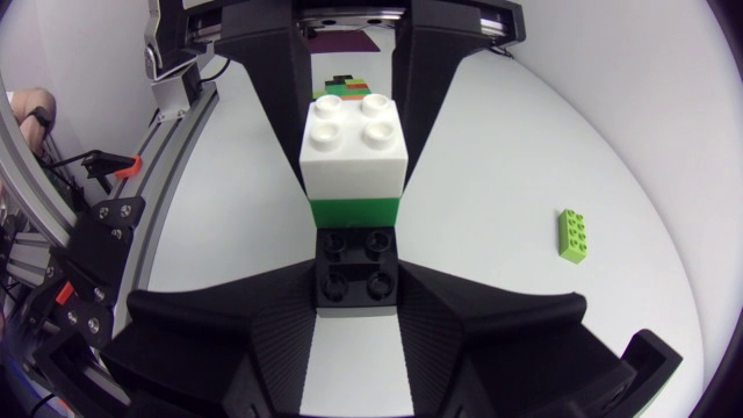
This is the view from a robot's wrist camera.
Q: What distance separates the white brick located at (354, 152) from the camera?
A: 0.075 meters
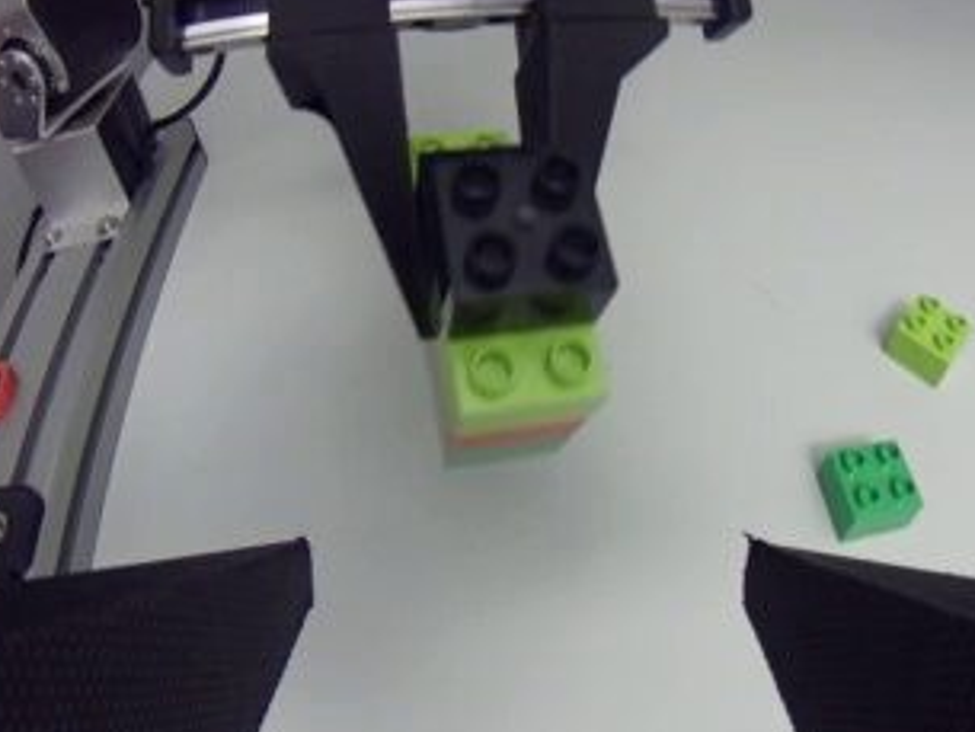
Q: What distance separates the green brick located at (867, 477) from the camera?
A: 0.254 meters
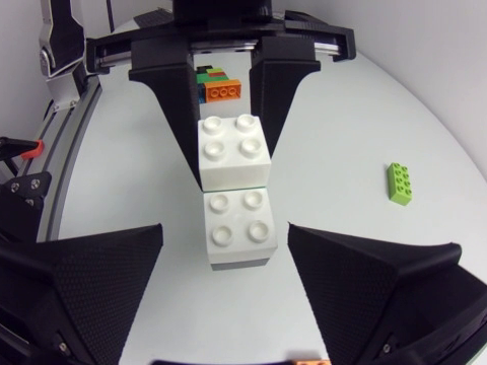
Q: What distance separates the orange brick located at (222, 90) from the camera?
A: 0.385 meters
